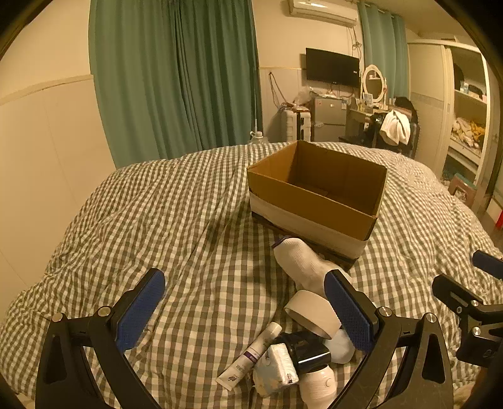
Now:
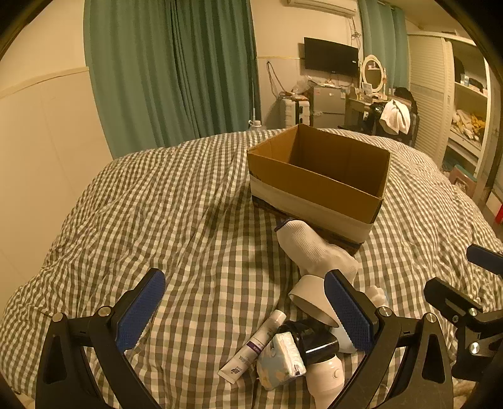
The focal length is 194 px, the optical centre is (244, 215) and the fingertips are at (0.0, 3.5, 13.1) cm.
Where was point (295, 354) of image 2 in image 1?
[288, 364]
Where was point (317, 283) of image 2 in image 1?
[310, 298]
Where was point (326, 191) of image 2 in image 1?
[322, 209]
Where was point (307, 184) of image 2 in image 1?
[304, 203]
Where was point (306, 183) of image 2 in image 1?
[303, 202]
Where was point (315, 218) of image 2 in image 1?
[311, 234]
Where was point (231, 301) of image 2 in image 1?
[229, 314]
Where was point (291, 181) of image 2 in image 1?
[289, 200]
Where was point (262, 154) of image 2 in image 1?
[261, 172]
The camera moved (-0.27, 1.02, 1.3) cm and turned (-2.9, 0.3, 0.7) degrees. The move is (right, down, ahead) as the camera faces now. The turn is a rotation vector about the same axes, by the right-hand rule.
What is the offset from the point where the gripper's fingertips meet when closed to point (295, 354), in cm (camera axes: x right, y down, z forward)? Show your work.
In image 1: (288, 364)
Lens distortion: too large to triangulate
Estimated depth: about 14.9 cm
Right of the camera: about 5.0 cm
Down from the camera: about 13.5 cm
From the fingertips = (right, down, depth) - fingertips = (5.0, 13.5, 14.9) - (0.0, 3.5, 13.1) = (5.0, 10.0, 1.8) cm
If I closed now, would that point be between the fingertips? no
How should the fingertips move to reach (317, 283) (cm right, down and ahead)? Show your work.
In image 1: (310, 298)
Lens distortion: too large to triangulate
Estimated depth: about 19.1 cm
Right of the camera: about 7.9 cm
Down from the camera: about 7.3 cm
From the fingertips = (right, down, depth) - fingertips = (7.9, 7.3, 19.1) - (0.0, 3.5, 13.1) = (7.9, 3.8, 6.0) cm
If I closed now, would that point be between the fingertips? no
